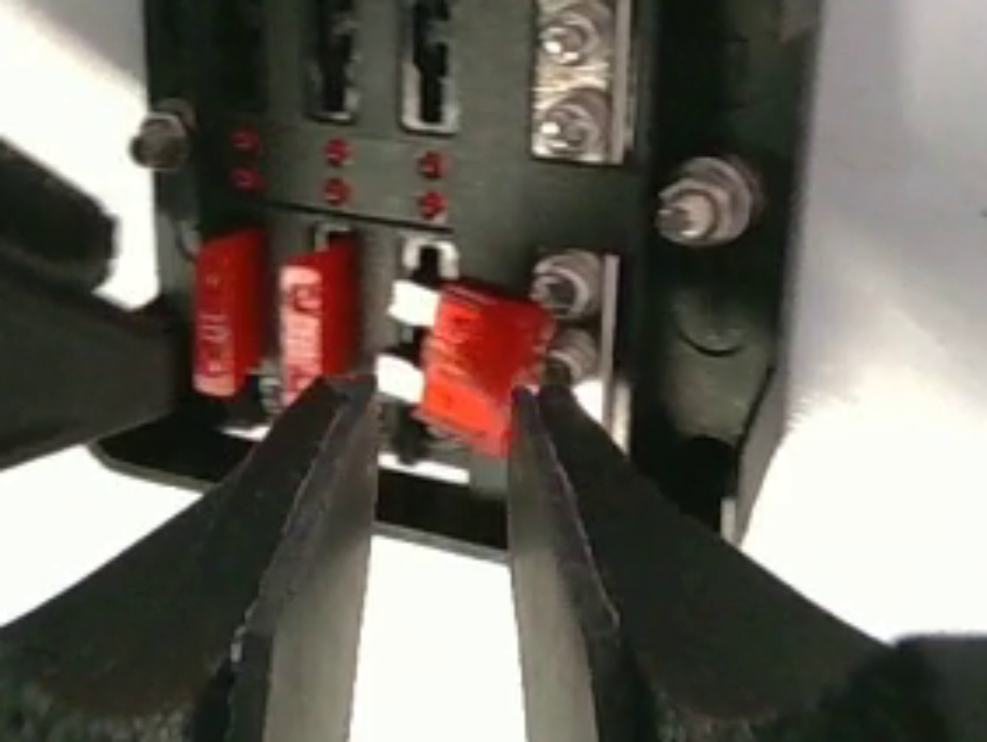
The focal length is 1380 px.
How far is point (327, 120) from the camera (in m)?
0.16
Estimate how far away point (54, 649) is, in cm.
7.7
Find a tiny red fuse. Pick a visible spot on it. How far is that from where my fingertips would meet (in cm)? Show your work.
Where the fingertips would meet: pixel (412, 410), depth ≈ 14.9 cm
Tiny red fuse: pixel (491, 341), depth ≈ 15.9 cm
Forward = object depth − fingertip depth = 15.9 − 14.9 = 1.0 cm
Right of the fingertips ≈ 0.9 cm
Down from the fingertips ≈ -0.7 cm
Distance = √(forward² + right² + down²) = √(1.0² + 0.9² + (-0.7)²) = 1.5 cm
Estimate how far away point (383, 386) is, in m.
0.17
